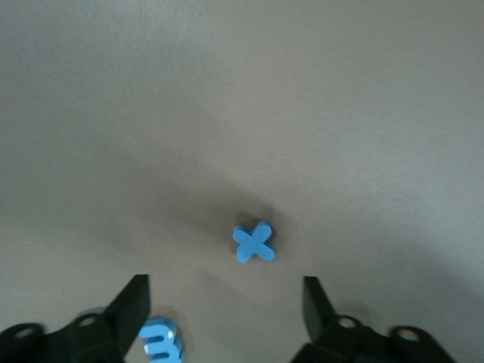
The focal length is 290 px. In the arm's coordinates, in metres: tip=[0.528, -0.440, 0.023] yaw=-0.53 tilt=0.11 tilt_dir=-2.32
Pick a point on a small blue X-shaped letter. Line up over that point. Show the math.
Small blue X-shaped letter: at (254, 242)
Spot straight below the gripper: (229, 270)
Error right in the picture ≈ 0.017 m
Error up in the picture ≈ 0.023 m
Picture right, in the arm's axes = (cos(yaw), sin(yaw)) = (cos(-0.53), sin(-0.53)) = (0.863, -0.506)
Picture up, in the arm's axes = (-sin(yaw), cos(yaw)) = (0.506, 0.863)
Move = error right · picture right + error up · picture up = 0.017 · (0.863, -0.506) + 0.023 · (0.506, 0.863) = (0.026, 0.011) m
Goal = tip + move = (0.528, -0.440) + (0.026, 0.011) = (0.554, -0.429) m
Distance to move = √(0.026² + 0.011²) = 0.028 m
Lined up before moving (within 0.02 m)? 0.028 ≥ 0.02, so no
